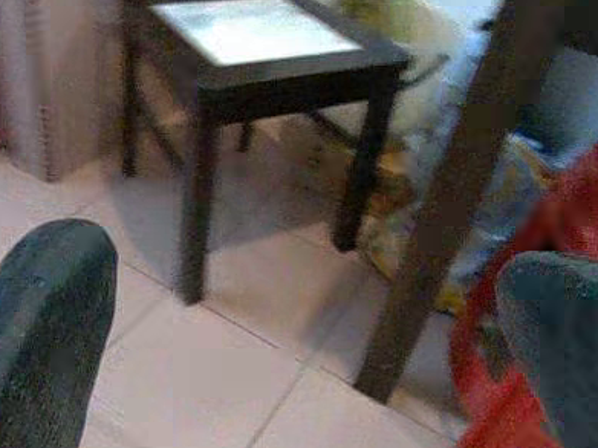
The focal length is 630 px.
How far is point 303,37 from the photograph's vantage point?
973 millimetres

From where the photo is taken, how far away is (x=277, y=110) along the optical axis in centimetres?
89.6

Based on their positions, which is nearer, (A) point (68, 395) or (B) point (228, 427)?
(A) point (68, 395)

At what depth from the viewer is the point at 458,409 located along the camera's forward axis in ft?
3.24

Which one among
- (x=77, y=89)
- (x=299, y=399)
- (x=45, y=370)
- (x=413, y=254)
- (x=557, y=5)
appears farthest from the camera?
(x=77, y=89)

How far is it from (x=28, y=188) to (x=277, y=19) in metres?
0.57

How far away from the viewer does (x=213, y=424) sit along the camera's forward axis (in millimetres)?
894

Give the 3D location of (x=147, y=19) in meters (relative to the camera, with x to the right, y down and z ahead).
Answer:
(-0.230, -0.311, 0.936)

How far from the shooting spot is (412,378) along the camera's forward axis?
101.7cm

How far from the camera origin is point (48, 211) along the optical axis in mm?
1136

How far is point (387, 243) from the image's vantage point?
1158mm

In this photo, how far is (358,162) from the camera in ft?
3.61

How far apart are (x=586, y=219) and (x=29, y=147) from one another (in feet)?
3.19

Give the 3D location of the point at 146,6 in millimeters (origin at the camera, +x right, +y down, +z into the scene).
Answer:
(-240, -340, 966)

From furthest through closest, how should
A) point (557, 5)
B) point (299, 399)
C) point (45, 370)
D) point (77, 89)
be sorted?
point (77, 89), point (299, 399), point (557, 5), point (45, 370)

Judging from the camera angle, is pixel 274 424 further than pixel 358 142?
No

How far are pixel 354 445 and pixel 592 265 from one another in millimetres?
880

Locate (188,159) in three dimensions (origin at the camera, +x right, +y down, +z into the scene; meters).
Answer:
(-0.159, -0.092, 0.891)

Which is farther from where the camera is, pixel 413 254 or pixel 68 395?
pixel 413 254

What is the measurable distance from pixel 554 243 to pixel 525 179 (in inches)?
7.92

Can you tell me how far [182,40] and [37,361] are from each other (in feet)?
2.92

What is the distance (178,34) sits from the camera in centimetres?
91.2

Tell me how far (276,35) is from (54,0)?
38.1 centimetres
